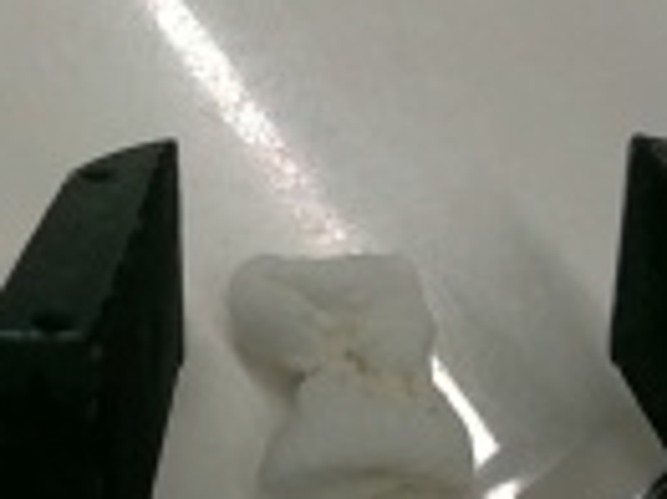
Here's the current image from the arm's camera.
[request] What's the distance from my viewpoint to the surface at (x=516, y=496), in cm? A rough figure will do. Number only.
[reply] 12
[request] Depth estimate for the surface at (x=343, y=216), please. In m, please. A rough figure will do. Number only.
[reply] 0.13
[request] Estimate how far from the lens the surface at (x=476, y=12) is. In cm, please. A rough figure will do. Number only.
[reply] 14
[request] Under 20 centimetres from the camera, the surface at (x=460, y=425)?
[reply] Yes.
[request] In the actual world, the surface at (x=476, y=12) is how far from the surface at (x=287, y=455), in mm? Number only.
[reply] 61
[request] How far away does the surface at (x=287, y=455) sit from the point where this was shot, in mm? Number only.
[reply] 113
